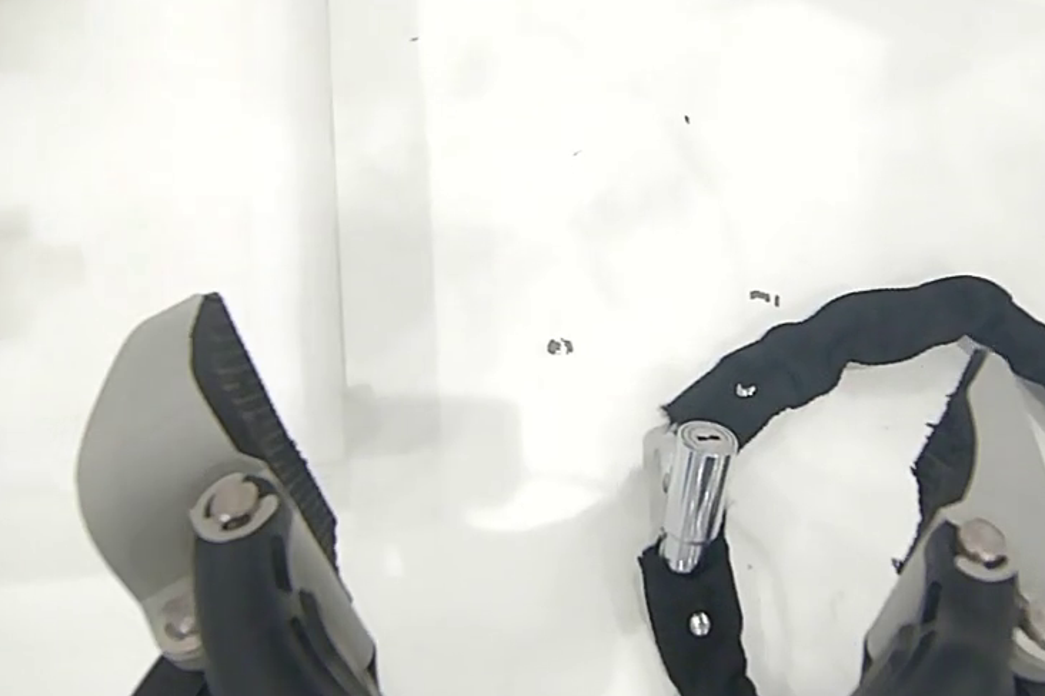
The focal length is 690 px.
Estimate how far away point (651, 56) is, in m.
0.275
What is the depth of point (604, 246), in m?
0.258
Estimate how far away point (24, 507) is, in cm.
21.1
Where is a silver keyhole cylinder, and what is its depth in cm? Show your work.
Location: (695, 484)
Opposite edges: (679, 573), (709, 421)
Apparent size = √((709 - 679)² + (573 - 421)²) = 155 px
Actual size ≈ 5.0 cm
Depth = focal length · actual size / apparent size = 690 · 5.0 / 155 = 22.3 cm
